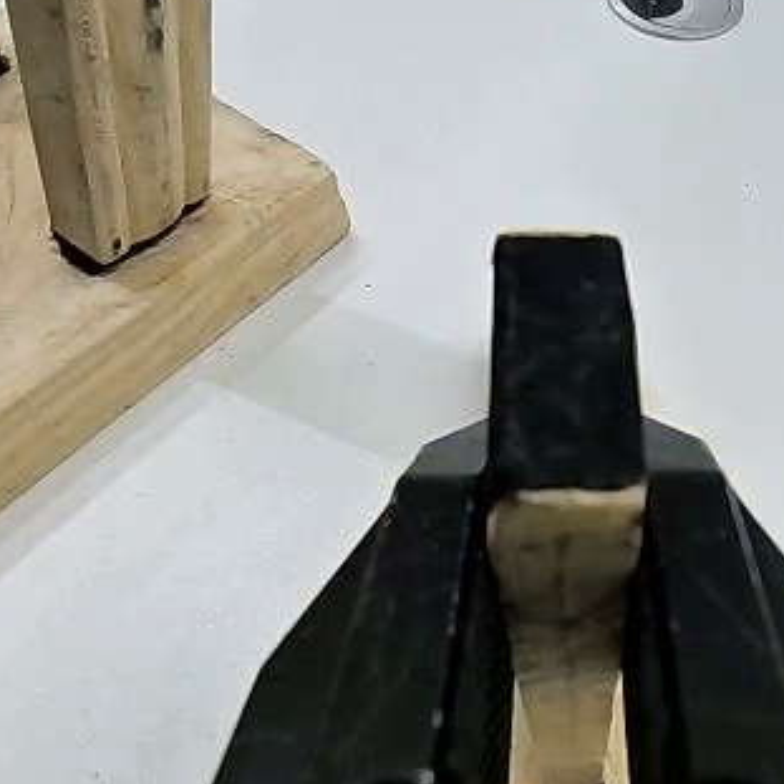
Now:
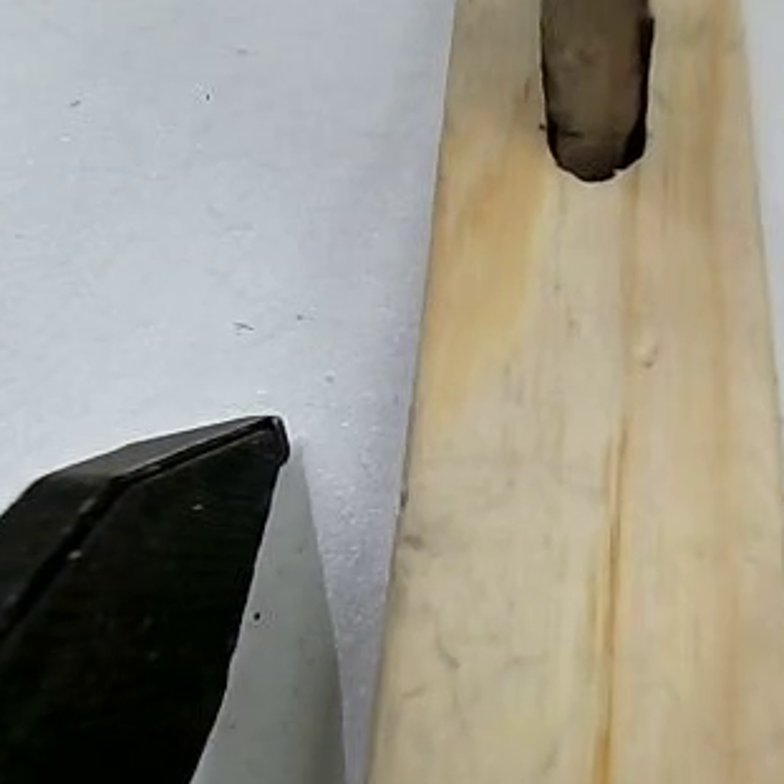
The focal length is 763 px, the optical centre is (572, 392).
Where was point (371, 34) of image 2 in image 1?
hidden
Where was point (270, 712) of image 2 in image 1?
out of view
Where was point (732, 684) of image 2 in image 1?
out of view
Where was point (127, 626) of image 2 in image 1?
on the gripper
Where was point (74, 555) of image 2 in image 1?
on the gripper
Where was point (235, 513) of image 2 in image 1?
on the gripper
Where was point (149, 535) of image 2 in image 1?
on the gripper
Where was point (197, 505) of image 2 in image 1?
on the gripper
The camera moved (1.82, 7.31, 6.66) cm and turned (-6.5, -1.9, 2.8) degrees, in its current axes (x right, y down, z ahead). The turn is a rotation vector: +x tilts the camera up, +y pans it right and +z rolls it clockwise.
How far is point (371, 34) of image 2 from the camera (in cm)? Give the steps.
In image 1: hidden, so can't triangulate
Depth by eye ≈ 12.2 cm
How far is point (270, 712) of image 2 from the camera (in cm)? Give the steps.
In image 1: out of view, so can't triangulate
Depth by eye ≈ 8.4 cm
